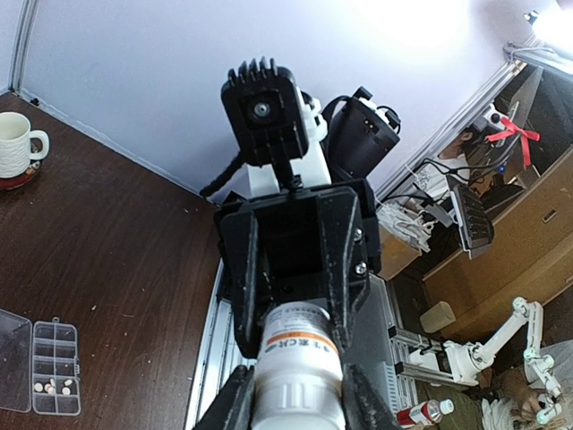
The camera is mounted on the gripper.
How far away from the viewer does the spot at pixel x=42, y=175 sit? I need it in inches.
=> About 17.4 inches
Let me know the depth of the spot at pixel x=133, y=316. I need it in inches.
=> About 16.4 inches
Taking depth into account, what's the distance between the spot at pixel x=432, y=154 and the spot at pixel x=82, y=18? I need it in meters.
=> About 0.891 meters
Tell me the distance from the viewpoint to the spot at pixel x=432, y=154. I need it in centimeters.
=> About 65.5 centimeters
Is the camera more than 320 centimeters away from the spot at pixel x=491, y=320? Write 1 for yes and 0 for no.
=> 0
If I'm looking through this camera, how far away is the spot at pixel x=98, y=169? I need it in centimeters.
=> About 54.8 centimeters
